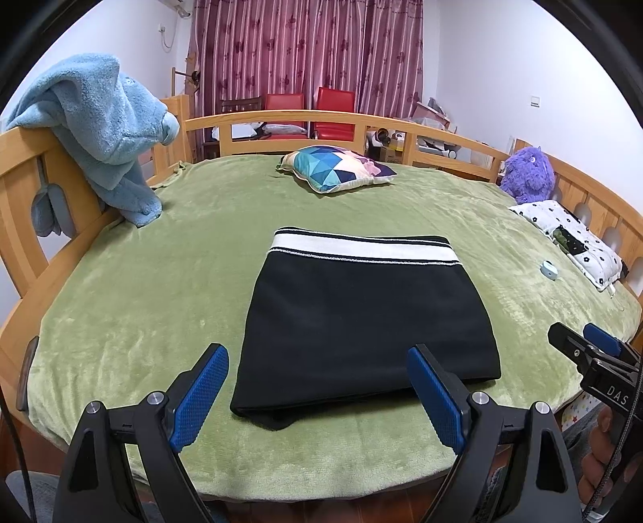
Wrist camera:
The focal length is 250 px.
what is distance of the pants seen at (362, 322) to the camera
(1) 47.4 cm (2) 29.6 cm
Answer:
(2) 29.6 cm
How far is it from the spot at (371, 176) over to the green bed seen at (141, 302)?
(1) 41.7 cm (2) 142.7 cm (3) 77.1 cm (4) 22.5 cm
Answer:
(3) 77.1 cm
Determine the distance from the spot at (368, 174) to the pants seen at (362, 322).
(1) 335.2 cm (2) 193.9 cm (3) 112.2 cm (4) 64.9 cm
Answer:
(4) 64.9 cm
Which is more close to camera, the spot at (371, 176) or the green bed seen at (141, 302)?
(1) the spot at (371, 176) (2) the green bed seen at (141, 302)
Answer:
(2) the green bed seen at (141, 302)
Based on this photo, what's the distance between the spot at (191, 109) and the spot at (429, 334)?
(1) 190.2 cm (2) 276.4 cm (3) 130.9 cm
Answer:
(2) 276.4 cm
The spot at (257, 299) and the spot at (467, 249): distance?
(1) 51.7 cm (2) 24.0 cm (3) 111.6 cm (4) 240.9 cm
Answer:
(1) 51.7 cm
